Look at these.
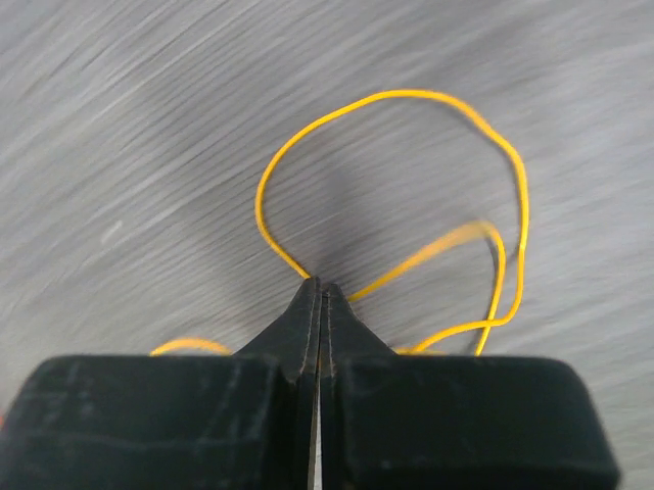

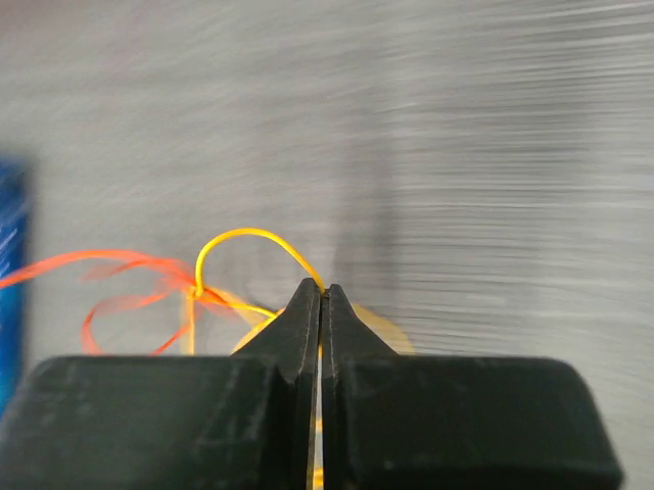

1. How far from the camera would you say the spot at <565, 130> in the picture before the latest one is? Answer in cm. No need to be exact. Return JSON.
{"result_cm": 13}
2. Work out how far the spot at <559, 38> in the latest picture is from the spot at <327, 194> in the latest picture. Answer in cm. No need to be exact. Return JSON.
{"result_cm": 11}
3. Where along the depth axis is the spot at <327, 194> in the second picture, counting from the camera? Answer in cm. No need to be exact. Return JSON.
{"result_cm": 18}
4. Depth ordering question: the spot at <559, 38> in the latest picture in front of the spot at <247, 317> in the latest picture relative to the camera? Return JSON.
{"result": true}
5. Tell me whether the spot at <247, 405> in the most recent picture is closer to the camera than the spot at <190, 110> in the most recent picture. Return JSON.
{"result": true}
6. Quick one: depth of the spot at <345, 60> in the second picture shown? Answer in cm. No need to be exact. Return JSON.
{"result_cm": 17}
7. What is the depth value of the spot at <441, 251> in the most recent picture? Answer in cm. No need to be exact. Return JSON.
{"result_cm": 17}
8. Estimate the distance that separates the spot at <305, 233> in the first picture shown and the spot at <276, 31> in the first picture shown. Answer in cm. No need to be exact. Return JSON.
{"result_cm": 7}
